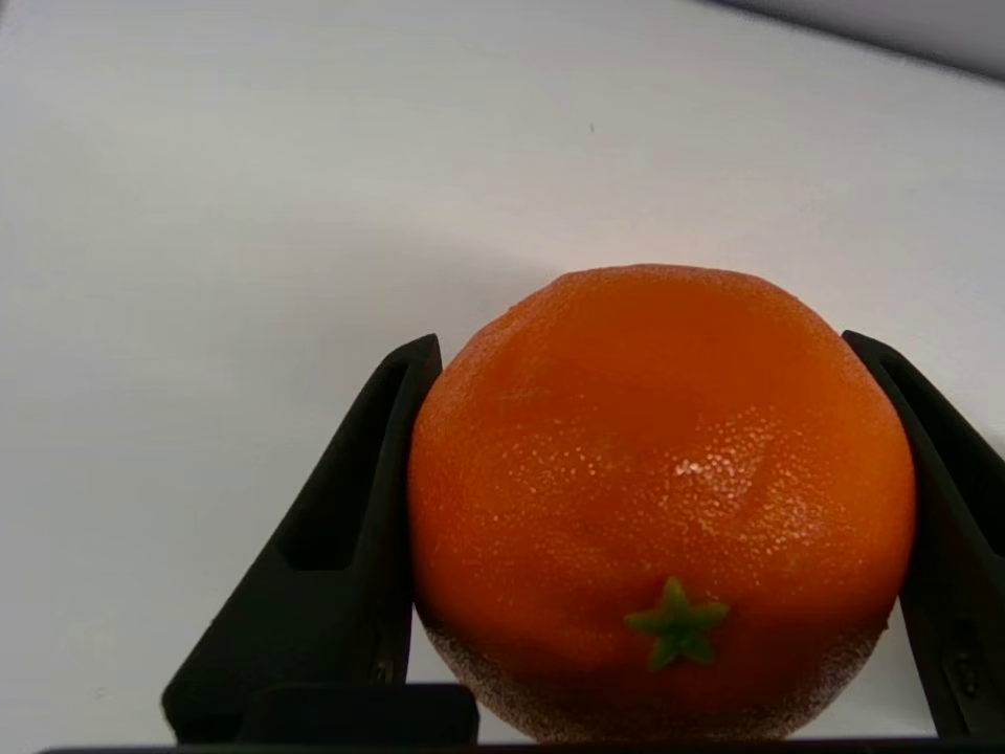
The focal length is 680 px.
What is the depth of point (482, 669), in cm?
8.0
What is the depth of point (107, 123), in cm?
16.4
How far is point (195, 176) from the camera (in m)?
0.162
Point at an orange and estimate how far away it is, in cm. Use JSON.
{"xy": [663, 501], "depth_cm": 7.0}
